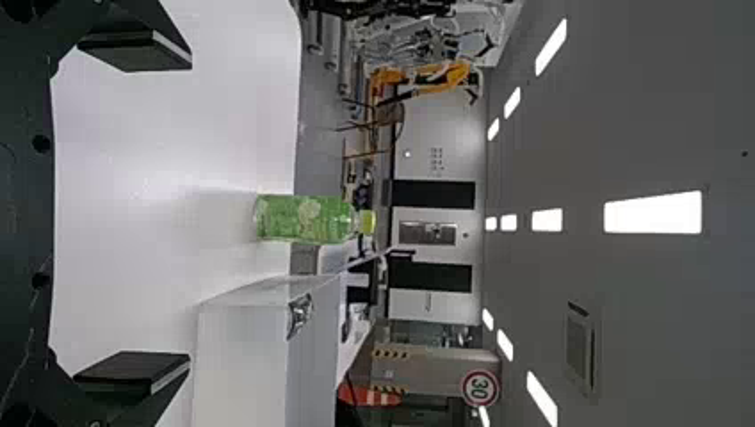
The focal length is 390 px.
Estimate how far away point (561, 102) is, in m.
4.80
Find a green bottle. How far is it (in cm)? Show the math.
Pixel: (310, 219)
Opposite edges: (314, 242), (315, 196)
Apparent size = sqrt((315 - 314)**2 + (242 - 196)**2) = 46 px
Real size ~ 5.5 cm
Distance = focal length * real size / apparent size = 390 * 5.5 / 46 = 46.6 cm
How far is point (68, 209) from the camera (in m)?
0.23
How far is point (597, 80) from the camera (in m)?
3.95
